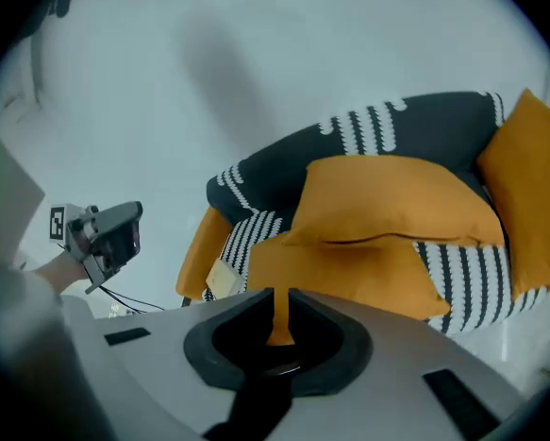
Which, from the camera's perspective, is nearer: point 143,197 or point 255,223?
point 255,223

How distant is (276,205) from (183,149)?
616 millimetres

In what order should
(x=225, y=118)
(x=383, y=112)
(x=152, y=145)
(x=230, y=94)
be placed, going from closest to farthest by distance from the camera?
(x=383, y=112)
(x=230, y=94)
(x=225, y=118)
(x=152, y=145)

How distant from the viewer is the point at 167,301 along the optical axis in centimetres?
118.8

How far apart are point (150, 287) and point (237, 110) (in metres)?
1.655

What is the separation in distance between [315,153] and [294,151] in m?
0.083

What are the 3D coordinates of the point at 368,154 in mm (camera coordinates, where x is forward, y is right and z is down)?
(431, 336, -237)

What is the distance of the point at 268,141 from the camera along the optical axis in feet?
1.871

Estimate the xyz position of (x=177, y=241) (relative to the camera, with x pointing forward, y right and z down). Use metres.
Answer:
(1.360, -1.044, 0.226)

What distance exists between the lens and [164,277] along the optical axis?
1216 millimetres

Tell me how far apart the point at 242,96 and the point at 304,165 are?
360 mm

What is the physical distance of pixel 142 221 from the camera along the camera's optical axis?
1.072 meters

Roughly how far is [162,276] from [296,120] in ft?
5.665

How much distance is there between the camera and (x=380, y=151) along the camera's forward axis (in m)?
0.406

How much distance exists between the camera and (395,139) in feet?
1.177

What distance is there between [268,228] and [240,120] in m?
0.520

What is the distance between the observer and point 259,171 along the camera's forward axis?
0.640 m

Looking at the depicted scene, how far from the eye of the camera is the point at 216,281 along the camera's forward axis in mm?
659

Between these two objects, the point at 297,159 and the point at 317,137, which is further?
the point at 297,159

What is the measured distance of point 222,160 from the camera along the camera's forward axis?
27.22 inches

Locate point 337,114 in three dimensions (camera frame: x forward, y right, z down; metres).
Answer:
(0.417, 0.223, -0.380)

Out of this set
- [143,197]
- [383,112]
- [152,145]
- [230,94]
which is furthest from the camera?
[143,197]

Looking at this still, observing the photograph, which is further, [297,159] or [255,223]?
[255,223]
